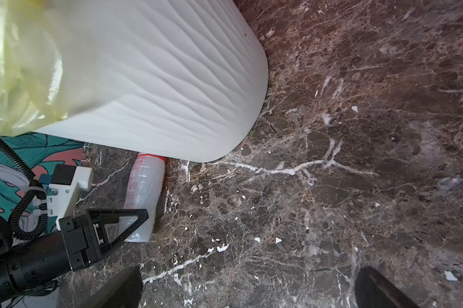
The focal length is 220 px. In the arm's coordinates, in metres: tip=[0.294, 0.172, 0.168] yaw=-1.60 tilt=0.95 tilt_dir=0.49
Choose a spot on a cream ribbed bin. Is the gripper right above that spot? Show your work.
Cream ribbed bin: pixel (157, 72)
Where the gripper would land: (337, 252)
Error right in the image ~ -0.086 m
Error up in the image ~ 0.135 m
Image right, in the arm's axes = (cos(yaw), sin(yaw)) = (cos(-1.60), sin(-1.60)) = (-0.029, -1.000)
Image up, in the arm's axes = (-sin(yaw), cos(yaw)) = (1.000, -0.029)
Move = error right * image right + error up * image up = -0.086 * (-0.029, -1.000) + 0.135 * (1.000, -0.029) = (0.137, 0.082) m
Goal = tip + move = (0.294, 0.172) + (0.137, 0.082) = (0.431, 0.254) m
Distance to move = sqrt(0.137**2 + 0.082**2) = 0.160 m
Lined up (within 0.02 m)? 0.160 >= 0.02, so no
